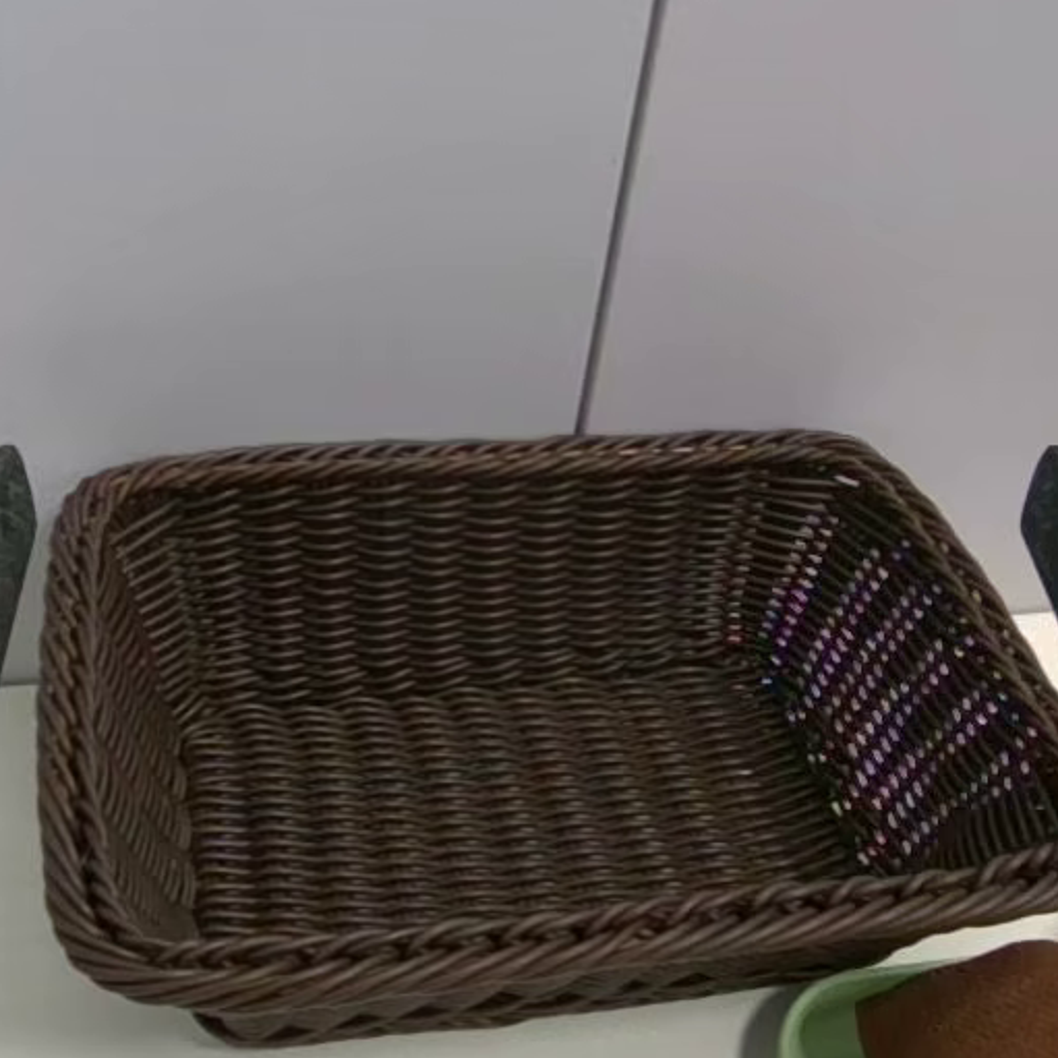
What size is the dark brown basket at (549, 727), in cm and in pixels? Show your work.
True size ≈ 30.3 cm
Opposite edges: (39, 766), (1042, 678)
Size in pixels = √((1042 − 39)² + (766 − 678)²) = 1007 px
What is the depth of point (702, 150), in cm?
41.7
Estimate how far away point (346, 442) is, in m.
0.46
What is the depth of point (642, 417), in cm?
48.1
